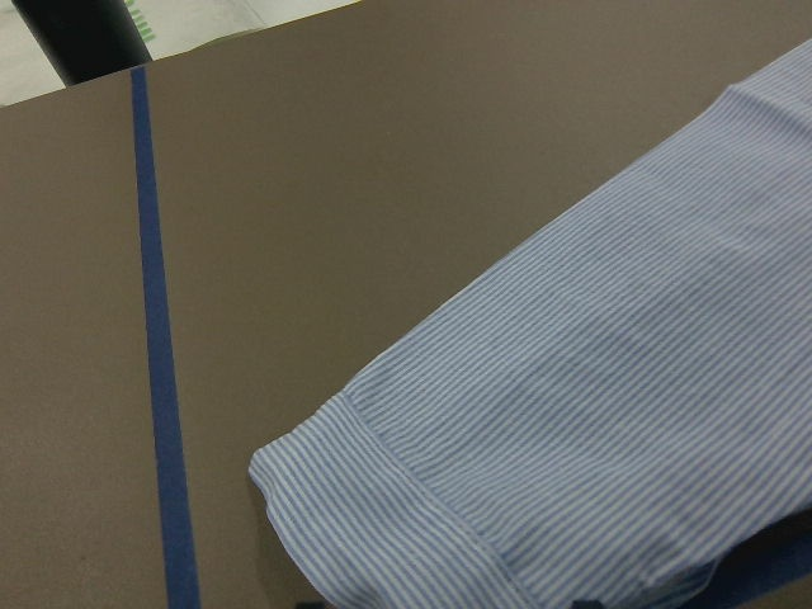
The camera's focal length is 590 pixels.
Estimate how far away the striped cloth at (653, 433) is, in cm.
21.3
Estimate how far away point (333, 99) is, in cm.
34.1
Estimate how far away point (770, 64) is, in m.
0.31
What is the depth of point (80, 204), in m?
0.31
